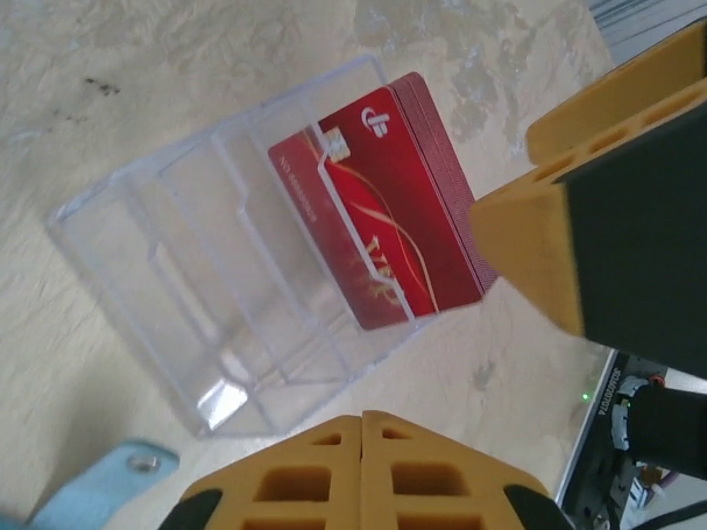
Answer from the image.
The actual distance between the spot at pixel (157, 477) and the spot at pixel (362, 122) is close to 14.0cm.
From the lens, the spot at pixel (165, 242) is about 18.3cm away.
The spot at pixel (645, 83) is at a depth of 15.3cm.
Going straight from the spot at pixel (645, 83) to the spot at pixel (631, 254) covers 10.4cm.
